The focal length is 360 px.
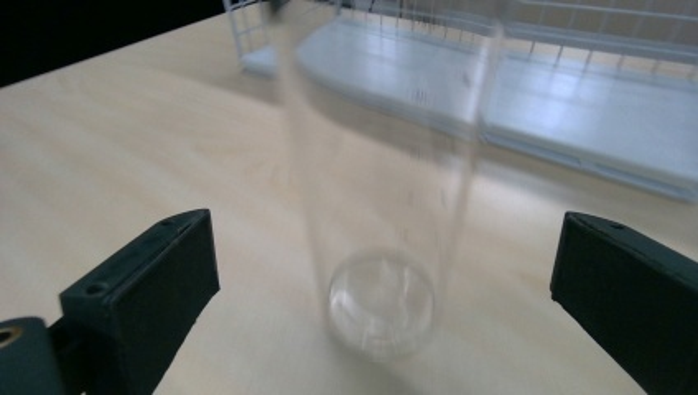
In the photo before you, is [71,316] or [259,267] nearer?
[71,316]

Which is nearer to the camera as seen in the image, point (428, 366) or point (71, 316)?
point (71, 316)

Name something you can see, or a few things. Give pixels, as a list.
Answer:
- bottle (387, 214)

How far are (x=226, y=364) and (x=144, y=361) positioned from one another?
0.341 feet

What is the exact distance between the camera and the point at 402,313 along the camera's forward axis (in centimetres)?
17.0

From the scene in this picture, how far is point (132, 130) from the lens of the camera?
31.0 centimetres

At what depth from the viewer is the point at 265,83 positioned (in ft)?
1.205

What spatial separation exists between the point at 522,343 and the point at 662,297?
0.103 metres

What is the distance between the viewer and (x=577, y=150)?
0.238 meters

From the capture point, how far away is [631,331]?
0.072 m

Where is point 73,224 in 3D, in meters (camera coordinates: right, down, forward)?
(-0.175, 0.018, 0.226)

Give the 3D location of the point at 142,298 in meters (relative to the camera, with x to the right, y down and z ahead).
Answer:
(-0.037, 0.018, 0.063)

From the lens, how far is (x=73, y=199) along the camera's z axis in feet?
0.800

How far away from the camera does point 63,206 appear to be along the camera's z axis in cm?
23.9

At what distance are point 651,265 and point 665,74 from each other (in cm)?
35.1

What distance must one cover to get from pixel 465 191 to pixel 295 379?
0.150 meters

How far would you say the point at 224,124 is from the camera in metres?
0.310

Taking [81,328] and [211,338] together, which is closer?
[81,328]
